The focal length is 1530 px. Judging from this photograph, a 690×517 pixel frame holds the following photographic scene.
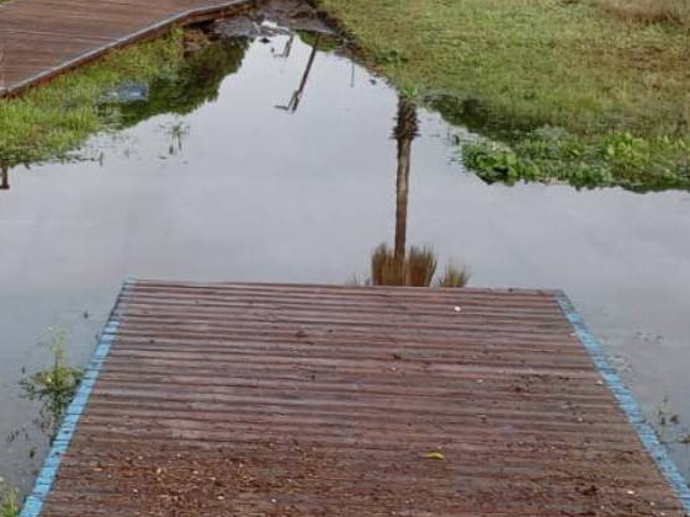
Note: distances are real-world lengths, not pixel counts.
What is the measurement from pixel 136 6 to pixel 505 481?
47.4 ft

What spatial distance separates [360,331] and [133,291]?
4.23 feet

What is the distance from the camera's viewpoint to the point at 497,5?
67.7 ft

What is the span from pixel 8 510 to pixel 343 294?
2.87 m

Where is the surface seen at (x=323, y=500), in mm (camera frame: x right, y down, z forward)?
(-80, 851, 5429)

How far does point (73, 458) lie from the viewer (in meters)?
5.65

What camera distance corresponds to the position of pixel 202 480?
553 cm

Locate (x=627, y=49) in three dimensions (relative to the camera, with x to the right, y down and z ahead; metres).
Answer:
(3.01, -2.26, 17.20)

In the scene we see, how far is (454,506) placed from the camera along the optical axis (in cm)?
545

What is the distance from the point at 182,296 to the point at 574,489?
2.85 metres

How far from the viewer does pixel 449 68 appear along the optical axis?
632 inches

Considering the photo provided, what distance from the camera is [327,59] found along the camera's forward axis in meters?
17.5

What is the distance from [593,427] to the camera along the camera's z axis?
633cm

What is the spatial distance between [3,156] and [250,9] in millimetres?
10531

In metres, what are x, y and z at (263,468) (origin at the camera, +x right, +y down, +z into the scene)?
(-0.31, 0.78, 5.69)

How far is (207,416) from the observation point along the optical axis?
6.20 metres

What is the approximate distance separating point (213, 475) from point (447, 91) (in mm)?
9883

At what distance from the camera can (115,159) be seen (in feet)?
38.7

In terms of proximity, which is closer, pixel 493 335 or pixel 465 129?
pixel 493 335

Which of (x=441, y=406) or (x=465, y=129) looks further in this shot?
(x=465, y=129)
